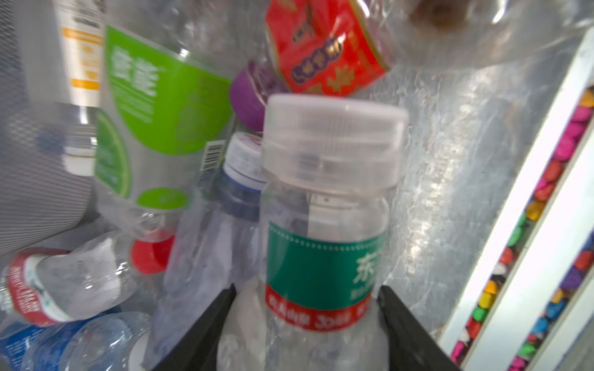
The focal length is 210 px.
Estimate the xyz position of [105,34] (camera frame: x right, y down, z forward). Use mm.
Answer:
(-89, -63, 95)

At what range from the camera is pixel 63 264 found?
0.162 m

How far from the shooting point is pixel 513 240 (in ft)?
0.374

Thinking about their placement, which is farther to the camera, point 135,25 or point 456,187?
point 456,187

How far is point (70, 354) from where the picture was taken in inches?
7.38

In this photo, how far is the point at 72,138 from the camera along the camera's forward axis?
5.06 inches

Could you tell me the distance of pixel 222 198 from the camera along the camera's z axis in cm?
10.8

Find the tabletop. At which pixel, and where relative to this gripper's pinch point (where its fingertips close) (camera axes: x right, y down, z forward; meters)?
(449, 192), offset (0.083, -0.046, 0.021)

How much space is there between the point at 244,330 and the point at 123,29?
126mm

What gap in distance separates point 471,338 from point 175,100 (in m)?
0.212

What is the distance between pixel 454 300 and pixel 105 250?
0.259 meters

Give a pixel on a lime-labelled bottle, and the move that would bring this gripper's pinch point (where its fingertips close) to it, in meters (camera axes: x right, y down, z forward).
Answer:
(167,96), offset (-0.059, -0.087, -0.001)

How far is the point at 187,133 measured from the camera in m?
0.103

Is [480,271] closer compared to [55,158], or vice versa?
[480,271]

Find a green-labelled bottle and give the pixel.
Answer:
(324, 257)

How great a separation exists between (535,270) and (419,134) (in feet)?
0.311

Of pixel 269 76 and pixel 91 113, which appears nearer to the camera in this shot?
pixel 269 76

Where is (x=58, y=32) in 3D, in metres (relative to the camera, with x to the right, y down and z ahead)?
(-0.129, -0.074, 0.111)

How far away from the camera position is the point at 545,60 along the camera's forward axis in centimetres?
9.3

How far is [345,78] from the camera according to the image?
7.6 cm
